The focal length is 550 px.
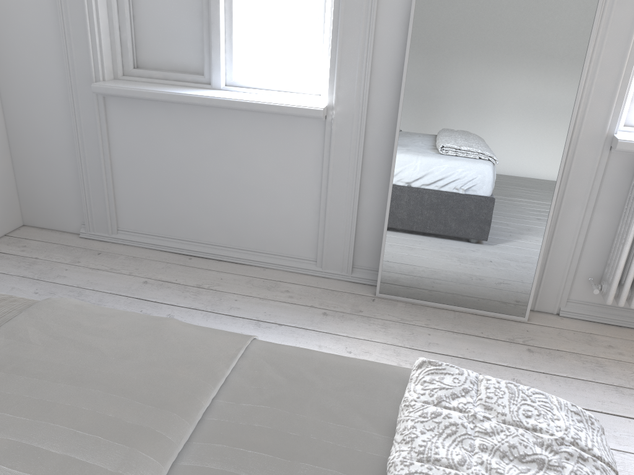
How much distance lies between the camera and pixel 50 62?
2.59 meters

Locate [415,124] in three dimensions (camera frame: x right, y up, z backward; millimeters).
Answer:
(399, 452, -2234)

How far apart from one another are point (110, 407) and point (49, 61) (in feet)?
7.12

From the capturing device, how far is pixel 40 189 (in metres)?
2.89

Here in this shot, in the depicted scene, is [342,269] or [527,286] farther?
[342,269]

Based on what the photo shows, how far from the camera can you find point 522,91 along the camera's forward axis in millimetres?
2104

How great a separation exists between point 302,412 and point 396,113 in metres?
1.57

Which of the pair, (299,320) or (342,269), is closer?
(299,320)

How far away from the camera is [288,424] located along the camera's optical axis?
101 cm

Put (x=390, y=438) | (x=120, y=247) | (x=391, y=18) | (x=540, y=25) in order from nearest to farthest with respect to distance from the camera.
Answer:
1. (x=390, y=438)
2. (x=540, y=25)
3. (x=391, y=18)
4. (x=120, y=247)

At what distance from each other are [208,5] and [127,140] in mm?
744

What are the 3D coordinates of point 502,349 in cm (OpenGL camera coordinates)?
(74, -46, -220)

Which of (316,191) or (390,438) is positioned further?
(316,191)

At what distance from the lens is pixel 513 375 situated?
2049 millimetres

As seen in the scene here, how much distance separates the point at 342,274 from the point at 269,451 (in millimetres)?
1719

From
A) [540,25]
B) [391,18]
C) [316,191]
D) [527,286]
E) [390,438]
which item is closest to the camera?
[390,438]

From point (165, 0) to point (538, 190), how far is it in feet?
6.03

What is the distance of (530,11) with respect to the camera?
201 centimetres

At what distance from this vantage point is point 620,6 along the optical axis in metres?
1.96

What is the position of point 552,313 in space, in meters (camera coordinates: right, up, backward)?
(1.06, -0.35, -2.47)

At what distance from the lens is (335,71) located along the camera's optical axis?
2.28 metres

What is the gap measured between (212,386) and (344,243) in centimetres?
156

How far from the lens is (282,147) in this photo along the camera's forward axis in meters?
2.48
